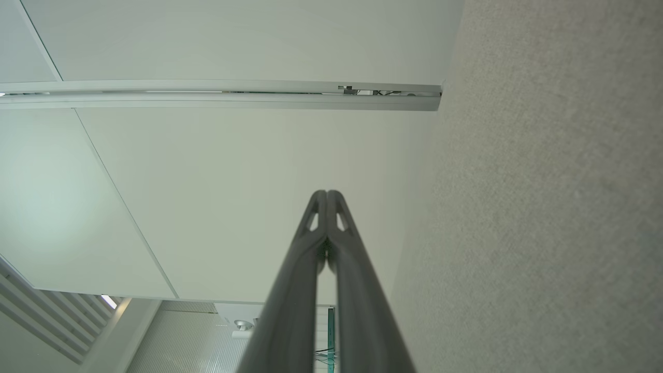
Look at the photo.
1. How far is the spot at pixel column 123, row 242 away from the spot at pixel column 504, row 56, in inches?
53.3
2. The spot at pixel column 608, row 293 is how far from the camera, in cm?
12.2
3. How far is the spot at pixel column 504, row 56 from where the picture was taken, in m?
0.209
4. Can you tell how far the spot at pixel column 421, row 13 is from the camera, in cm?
54.8
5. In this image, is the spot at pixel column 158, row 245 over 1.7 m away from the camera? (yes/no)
No.
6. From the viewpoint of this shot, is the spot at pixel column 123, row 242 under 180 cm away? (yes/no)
Yes.
